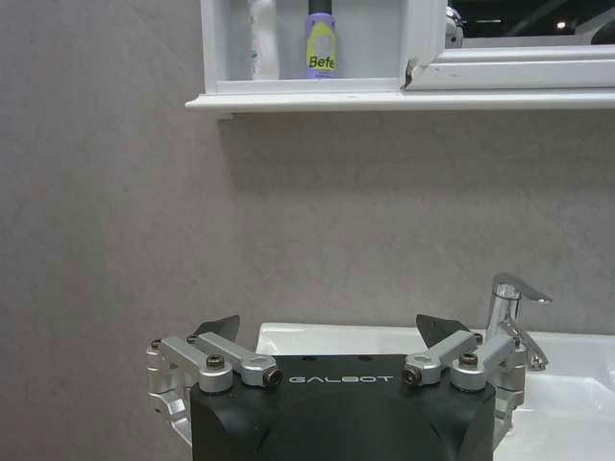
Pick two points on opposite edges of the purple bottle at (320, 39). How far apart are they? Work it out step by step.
Real size ≈ 4.1 cm
Endpoints: (307, 39), (335, 39)
Size in pixels = 335 − 307 = 28 px
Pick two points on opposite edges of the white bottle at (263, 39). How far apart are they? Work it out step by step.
Real size ≈ 3.4 cm
Endpoints: (252, 40), (276, 39)
Size in pixels = √((276 − 252)² + (40 − 39)²) = 24 px
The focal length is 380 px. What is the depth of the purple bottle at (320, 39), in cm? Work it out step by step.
Depth = focal length × real size ÷ size in pixels = 380 × 4.1 ÷ 28 = 55.6 cm
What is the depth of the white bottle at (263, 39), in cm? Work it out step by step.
Depth = focal length × real size ÷ size in pixels = 380 × 3.4 ÷ 24 = 53.8 cm
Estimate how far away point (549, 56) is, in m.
0.461
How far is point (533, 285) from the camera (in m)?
0.642
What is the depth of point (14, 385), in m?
0.797
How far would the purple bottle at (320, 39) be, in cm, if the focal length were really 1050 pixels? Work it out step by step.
Depth = focal length × real size ÷ size in pixels = 1050 × 4.1 ÷ 28 = 153.8 cm
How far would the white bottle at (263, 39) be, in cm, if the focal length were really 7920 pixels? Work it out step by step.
Depth = focal length × real size ÷ size in pixels = 7920 × 3.4 ÷ 24 = 1122.0 cm
